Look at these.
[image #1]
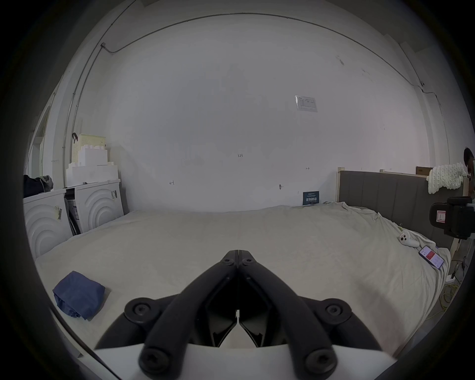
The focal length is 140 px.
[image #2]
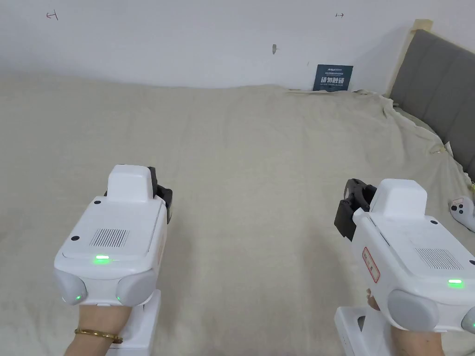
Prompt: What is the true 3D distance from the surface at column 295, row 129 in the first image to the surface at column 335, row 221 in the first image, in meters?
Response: 0.843 m

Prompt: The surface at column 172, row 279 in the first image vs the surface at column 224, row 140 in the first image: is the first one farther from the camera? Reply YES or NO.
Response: NO

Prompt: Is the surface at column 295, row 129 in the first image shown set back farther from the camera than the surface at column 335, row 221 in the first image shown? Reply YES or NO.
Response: YES

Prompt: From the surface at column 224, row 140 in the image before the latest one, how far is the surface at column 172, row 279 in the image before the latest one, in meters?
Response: 1.059 m

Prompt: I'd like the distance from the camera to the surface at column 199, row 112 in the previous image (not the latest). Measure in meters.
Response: 1.103 m

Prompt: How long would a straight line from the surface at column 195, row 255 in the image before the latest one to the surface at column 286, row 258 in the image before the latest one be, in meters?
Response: 0.356 m

